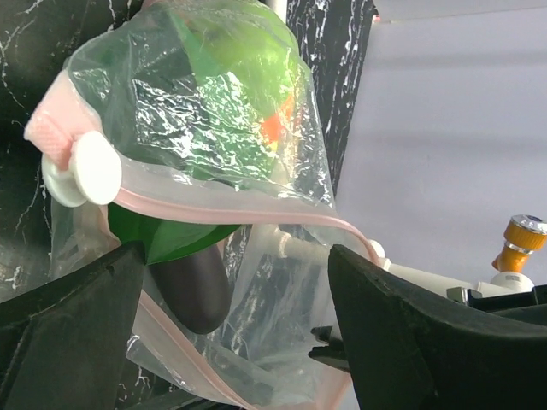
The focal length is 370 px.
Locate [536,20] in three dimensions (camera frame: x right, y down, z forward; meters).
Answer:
(0.470, -0.333, 0.706)

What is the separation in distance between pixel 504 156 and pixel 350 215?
11.58 inches

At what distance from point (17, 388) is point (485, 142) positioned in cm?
79.6

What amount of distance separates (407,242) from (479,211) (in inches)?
5.36

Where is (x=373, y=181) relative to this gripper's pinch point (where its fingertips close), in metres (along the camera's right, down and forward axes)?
(0.222, -0.068, 0.649)

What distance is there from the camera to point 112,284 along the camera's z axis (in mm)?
110

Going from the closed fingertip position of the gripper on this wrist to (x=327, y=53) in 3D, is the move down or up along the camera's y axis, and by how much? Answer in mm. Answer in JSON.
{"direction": "up", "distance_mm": 271}

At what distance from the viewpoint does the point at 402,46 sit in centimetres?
80.9

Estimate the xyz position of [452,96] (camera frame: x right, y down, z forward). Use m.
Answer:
(0.346, -0.212, 0.751)

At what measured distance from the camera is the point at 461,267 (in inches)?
27.59

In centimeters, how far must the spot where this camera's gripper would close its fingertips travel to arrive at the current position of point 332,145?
59.4

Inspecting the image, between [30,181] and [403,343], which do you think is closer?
[403,343]

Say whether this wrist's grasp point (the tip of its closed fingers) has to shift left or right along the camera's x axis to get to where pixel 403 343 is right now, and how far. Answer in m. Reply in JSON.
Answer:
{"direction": "right", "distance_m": 0.045}

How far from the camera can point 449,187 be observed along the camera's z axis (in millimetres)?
729

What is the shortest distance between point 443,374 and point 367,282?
0.04m

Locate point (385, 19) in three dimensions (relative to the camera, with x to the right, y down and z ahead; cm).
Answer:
(24.0, -40.2, 82.1)

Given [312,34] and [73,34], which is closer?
[73,34]

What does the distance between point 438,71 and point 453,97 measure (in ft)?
0.21

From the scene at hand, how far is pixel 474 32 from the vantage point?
2.454ft

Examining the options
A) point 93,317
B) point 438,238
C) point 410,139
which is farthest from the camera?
point 410,139

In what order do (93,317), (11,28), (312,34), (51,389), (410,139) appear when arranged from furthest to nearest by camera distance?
(410,139)
(312,34)
(11,28)
(93,317)
(51,389)

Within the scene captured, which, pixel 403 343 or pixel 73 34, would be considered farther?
pixel 73 34

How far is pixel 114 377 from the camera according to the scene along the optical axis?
0.11 meters

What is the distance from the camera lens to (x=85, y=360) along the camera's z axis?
0.296ft

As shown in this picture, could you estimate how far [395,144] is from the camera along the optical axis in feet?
2.58

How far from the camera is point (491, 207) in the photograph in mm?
694

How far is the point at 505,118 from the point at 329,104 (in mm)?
324
